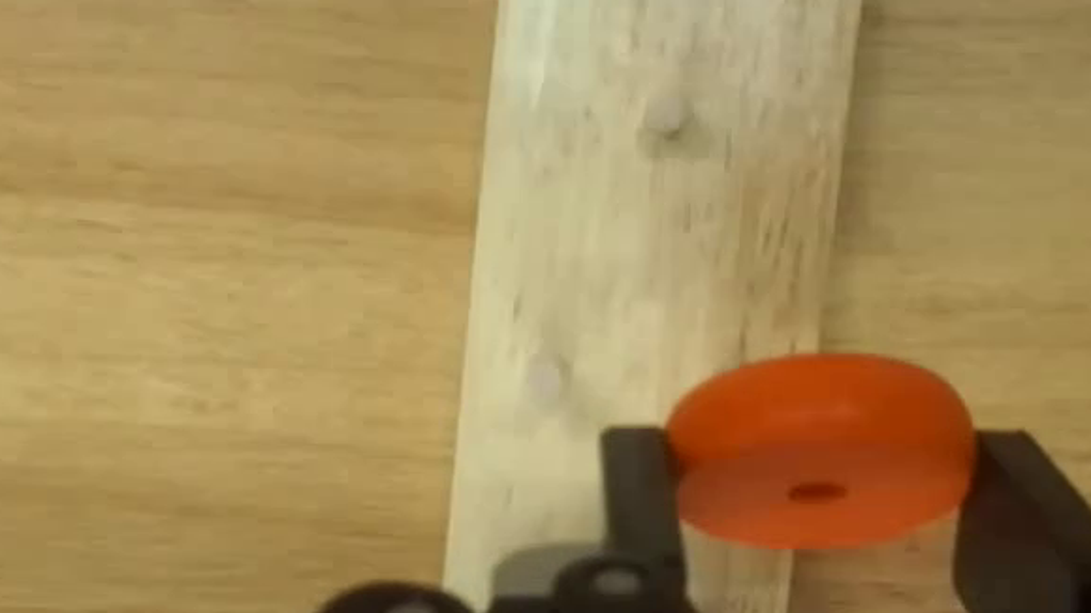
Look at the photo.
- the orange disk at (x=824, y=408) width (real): 3.6 centimeters
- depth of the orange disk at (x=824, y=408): 15.5 centimeters
